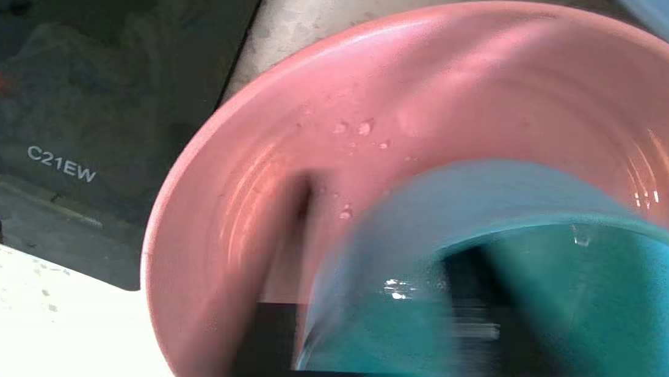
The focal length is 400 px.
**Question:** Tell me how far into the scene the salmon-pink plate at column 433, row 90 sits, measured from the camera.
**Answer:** 13.9 centimeters

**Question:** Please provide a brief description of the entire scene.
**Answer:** A large pink basin with a few droplets on its inner surface occupies most of the view, with a teal container in front of it at the lower right. A flat, glossy black panel lies on a pale surface at the left. Dark gripper parts near the bottom are blurred.

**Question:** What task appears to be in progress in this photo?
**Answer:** A gripper appears to be handling a teal container over or inside a pink basin.

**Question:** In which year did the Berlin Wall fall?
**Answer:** The Berlin Wall fell in 1989.

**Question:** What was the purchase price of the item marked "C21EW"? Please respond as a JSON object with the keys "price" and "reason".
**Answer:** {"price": null, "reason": "The purchase price cannot be determined from the photo."}

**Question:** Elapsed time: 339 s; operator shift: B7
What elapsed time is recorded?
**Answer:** The recorded elapsed time is 339 s.

